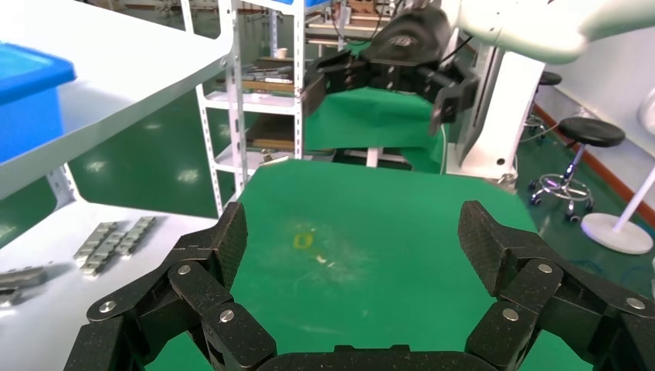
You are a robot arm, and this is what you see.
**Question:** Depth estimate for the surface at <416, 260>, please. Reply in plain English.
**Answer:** Roughly 0.58 m.

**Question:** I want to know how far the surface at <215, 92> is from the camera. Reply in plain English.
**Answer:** 1.69 m, roughly.

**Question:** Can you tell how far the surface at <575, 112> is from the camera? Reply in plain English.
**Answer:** The depth is 2.80 m.

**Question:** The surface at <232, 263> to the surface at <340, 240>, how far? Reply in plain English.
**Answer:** The distance is about 0.48 m.

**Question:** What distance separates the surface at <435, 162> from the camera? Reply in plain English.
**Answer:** It's 1.52 m away.

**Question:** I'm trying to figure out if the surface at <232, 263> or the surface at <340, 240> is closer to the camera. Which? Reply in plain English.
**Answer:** The surface at <232, 263> is closer to the camera.

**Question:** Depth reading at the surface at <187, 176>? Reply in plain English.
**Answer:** Maybe 2.23 m.

